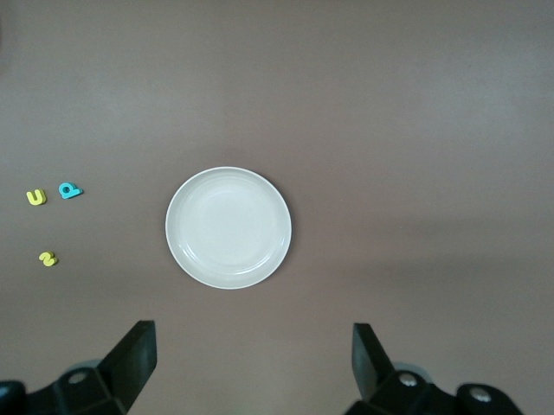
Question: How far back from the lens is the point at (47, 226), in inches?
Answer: Close to 22.1 in.

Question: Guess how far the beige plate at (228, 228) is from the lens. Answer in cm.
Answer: 54.8 cm, roughly.

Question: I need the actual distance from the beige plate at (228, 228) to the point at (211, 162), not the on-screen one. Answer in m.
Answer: 0.111 m or so.

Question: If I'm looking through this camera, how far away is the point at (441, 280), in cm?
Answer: 56.0 cm, roughly.

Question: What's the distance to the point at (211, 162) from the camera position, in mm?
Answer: The depth is 535 mm.

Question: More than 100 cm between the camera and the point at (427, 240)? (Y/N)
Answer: N.

